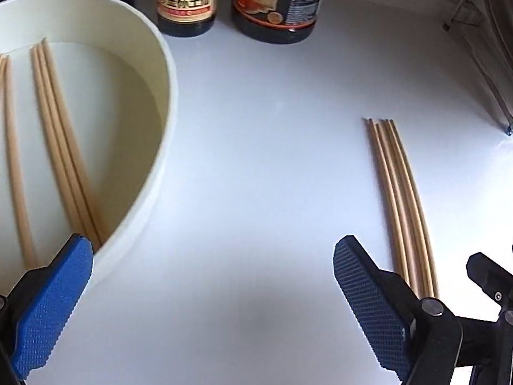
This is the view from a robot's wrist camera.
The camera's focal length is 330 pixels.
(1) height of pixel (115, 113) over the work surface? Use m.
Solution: It's 0.025 metres up.
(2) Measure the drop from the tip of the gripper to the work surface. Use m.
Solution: The tips are 0.100 metres up.
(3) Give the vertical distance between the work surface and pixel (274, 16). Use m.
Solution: Its height is 0.037 metres.
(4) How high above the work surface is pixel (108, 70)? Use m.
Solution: Its height is 0.025 metres.
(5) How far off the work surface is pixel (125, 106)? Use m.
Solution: Its height is 0.024 metres.
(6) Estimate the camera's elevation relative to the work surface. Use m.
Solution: The camera is at 0.229 metres.
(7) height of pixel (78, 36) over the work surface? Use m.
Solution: Its height is 0.034 metres.
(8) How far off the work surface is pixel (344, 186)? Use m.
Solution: Its height is 0.000 metres.
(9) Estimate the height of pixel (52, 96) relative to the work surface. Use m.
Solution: Its height is 0.030 metres.
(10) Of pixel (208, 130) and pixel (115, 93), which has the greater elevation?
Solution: Pixel (115, 93) is higher.
